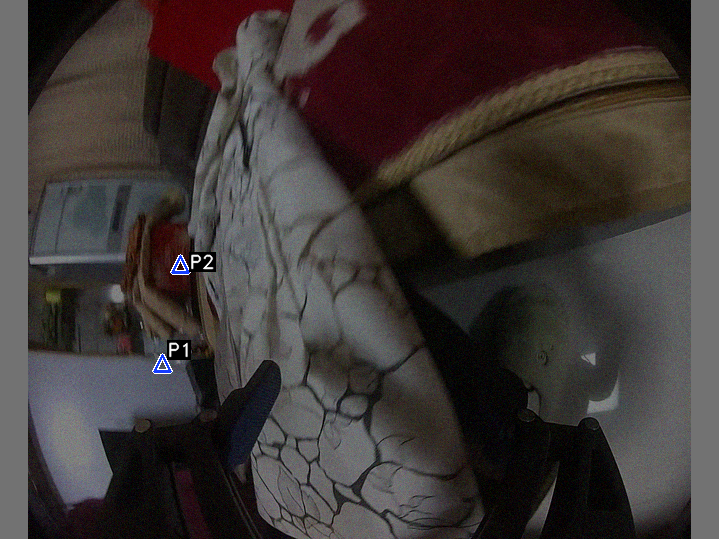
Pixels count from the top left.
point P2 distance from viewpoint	776 millimeters
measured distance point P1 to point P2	845 millimeters
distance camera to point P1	1148 millimeters
